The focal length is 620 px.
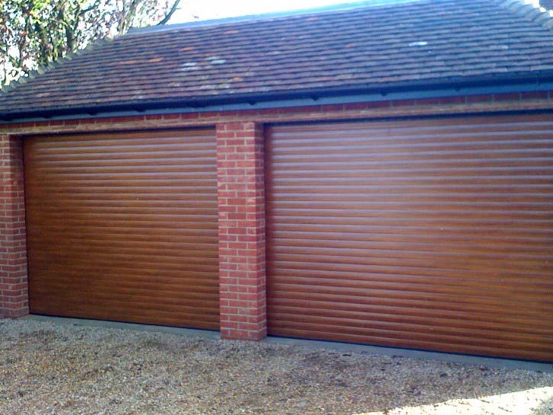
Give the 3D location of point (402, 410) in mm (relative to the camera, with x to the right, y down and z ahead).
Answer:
(1077, 1736, 5284)

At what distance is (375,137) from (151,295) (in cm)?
380

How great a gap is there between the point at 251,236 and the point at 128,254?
6.91 feet

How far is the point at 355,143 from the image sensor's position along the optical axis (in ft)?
23.9

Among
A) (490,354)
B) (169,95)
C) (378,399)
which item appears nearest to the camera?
(378,399)

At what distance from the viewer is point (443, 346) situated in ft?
22.7

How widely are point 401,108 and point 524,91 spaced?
1.28 m

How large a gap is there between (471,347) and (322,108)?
10.4 feet

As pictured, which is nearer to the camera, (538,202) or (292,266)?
(538,202)

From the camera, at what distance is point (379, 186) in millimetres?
7200

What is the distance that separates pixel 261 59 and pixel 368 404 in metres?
4.83

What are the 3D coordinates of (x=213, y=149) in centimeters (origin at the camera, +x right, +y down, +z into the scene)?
(-82, -75, 809)

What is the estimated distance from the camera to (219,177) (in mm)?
7791

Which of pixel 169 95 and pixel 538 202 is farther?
pixel 169 95

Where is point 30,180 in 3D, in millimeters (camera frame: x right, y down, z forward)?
(-3708, -400, 9369)

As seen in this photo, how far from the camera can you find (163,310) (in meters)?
8.52

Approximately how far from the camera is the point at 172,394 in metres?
5.84

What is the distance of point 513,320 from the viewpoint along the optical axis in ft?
21.6

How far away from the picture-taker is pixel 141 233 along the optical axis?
8.62 meters

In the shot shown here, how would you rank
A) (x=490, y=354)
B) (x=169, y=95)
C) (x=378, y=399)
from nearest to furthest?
(x=378, y=399), (x=490, y=354), (x=169, y=95)

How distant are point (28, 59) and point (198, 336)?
442 inches

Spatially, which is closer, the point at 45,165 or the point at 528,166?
the point at 528,166

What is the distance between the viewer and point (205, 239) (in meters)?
8.20
